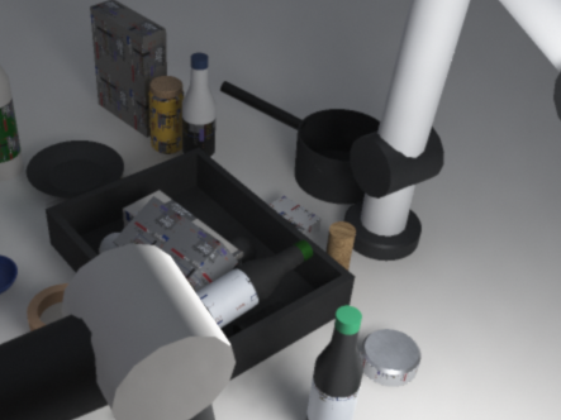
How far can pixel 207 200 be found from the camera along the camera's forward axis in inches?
56.24

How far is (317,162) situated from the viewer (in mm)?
1411

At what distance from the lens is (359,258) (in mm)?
1345

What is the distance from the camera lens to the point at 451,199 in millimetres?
1488

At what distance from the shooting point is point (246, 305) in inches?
43.86

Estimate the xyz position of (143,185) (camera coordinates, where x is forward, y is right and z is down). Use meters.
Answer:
(1.367, -0.233, -0.042)

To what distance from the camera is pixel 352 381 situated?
0.965 metres

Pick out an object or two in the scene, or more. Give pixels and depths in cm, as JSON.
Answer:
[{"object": "bottle", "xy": [336, 385], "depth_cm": 96.2}]

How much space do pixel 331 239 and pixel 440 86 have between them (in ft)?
0.929

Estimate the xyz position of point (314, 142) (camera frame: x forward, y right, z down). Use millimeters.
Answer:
(1547, 65, -129)

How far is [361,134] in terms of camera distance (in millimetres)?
1539

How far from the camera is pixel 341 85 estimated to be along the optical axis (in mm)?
1773

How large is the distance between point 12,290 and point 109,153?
1.187ft
